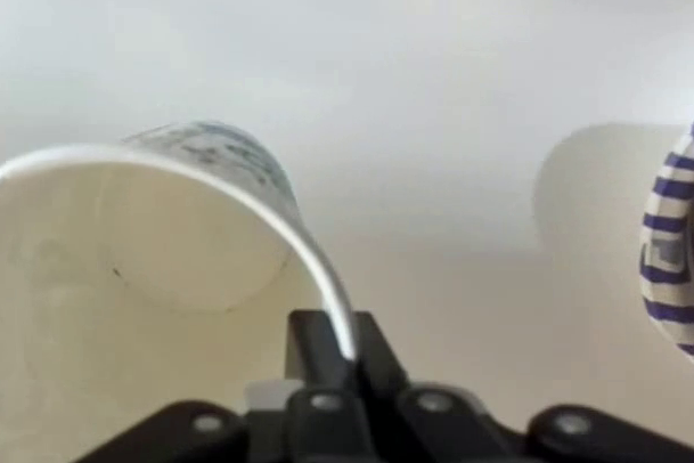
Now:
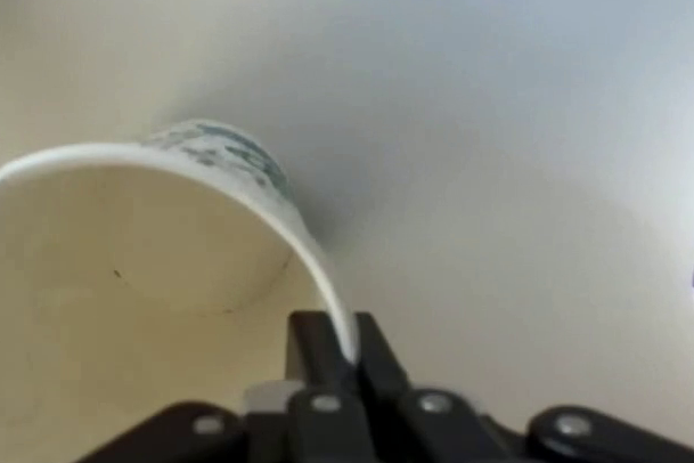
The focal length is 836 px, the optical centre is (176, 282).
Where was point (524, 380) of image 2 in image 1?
[570, 394]
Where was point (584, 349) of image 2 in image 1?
[605, 358]
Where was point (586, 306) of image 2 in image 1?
[592, 328]
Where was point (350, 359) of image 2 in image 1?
on the gripper
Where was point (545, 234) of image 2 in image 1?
[536, 289]
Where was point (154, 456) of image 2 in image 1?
on the gripper
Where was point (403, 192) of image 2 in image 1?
[417, 296]
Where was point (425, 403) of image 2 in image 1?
on the gripper
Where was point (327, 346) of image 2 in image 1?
on the gripper
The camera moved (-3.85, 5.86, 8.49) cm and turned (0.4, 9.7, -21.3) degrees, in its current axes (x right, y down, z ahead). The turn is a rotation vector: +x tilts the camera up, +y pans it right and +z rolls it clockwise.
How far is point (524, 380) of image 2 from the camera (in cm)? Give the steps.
Match in image 1: (570, 394)
Lens distortion: small
Corrected for the turn = (570, 394) rotated by (-0.4, -9.7, 21.3) degrees = (348, 496)
Parallax in x = 348 - 524 = -176 px
Pixels from centre = 348 - 176 = 172 px
Depth = (focal length × move right - pixels from centre × move ahead) / parallax = (836 × (-3.85) - 172 × 8.49) / (-176) = (-3218.6 - 1460.28) / (-176) = -4678.88 / (-176) = 26.6 cm
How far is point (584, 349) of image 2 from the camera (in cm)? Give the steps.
Match in image 1: (605, 358)
Lens distortion: small
Corrected for the turn = (605, 358) rotated by (-0.4, -9.7, 21.3) degrees = (389, 475)
Parallax in x = 389 - 584 = -195 px
Pixels from centre = 389 - 176 = 213 px
Depth = (focal length × move right - pixels from centre × move ahead) / parallax = (836 × (-3.85) - 213 × 8.49) / (-195) = (-3218.6 - 1808.37) / (-195) = -5026.97 / (-195) = 25.8 cm
